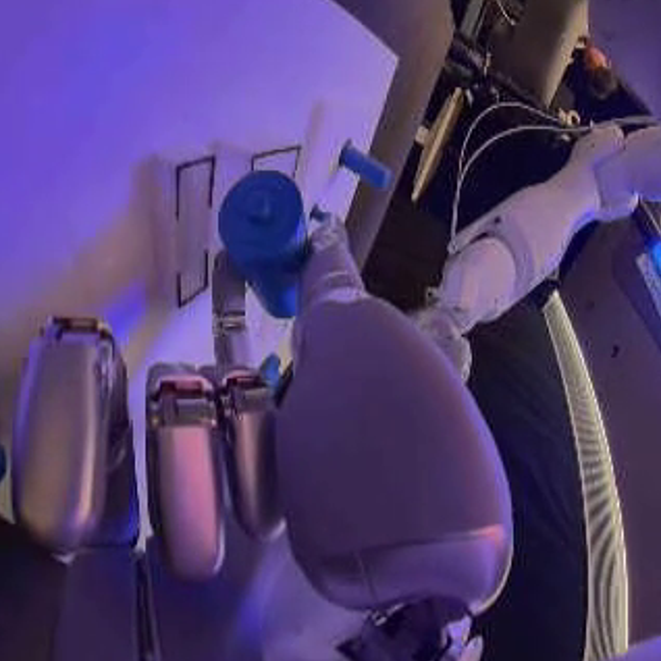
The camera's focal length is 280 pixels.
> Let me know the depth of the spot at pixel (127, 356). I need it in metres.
0.110 metres
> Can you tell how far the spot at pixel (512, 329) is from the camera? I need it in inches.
79.6 inches
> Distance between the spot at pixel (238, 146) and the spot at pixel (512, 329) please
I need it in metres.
2.430 metres
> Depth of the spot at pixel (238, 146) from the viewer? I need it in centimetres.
11.6 centimetres
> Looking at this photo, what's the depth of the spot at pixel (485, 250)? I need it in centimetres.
35.5 centimetres
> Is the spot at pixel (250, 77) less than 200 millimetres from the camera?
yes
